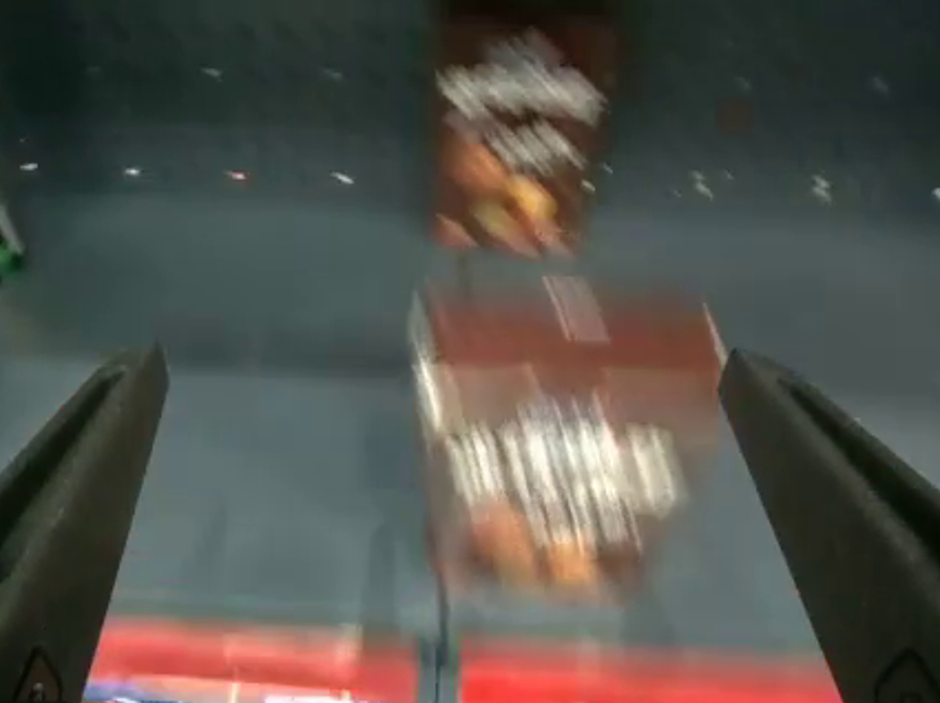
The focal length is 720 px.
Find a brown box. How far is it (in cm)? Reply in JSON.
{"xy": [525, 60], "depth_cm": 37.1}
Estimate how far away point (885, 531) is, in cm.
8.4
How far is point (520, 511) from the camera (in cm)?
29.2
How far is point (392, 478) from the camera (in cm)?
37.2
